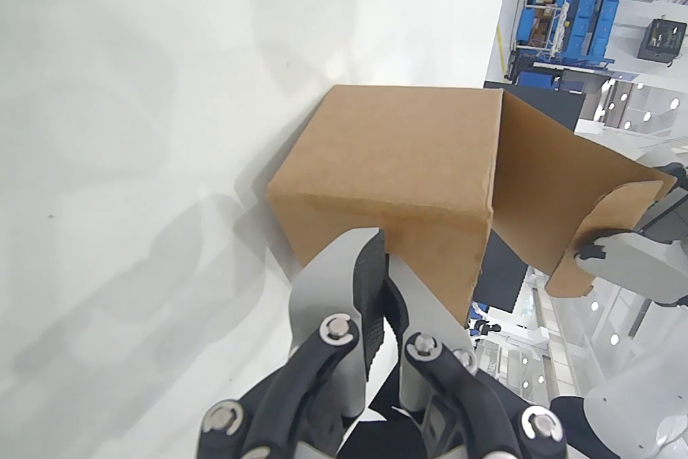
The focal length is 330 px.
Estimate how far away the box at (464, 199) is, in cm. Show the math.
Real size: about 12.5 cm
Edge pixels: (299, 138), (582, 243)
Apparent size = sqrt((582 - 299)^2 + (243 - 138)^2) = 302 px
Depth = focal length * real size / apparent size = 330 * 12.5 / 302 = 13.7 cm
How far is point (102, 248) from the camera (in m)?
0.085
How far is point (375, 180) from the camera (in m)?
0.123
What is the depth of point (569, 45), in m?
6.001
